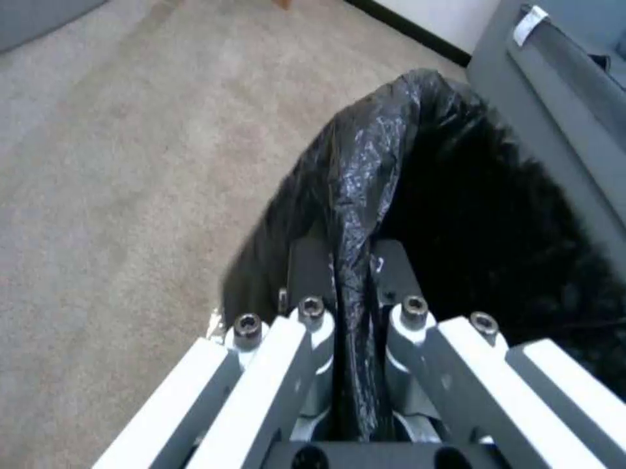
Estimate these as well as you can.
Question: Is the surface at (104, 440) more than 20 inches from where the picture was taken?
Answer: No

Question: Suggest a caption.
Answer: A gripper pinches the edge of a black plastic bag above a beige carpet.

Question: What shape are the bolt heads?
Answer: They are round, with a recessed socket in the middle.

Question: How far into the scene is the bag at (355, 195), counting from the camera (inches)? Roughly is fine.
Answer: 4 inches

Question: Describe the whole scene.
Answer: A gripper with white and grey arms is holding the gathered edge of a shiny black plastic bag, which hangs open to the right. Beige carpet covers the floor on the left, and a grey object with a small white tag is in the upper right.

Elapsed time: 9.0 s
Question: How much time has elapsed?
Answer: 9.0 s

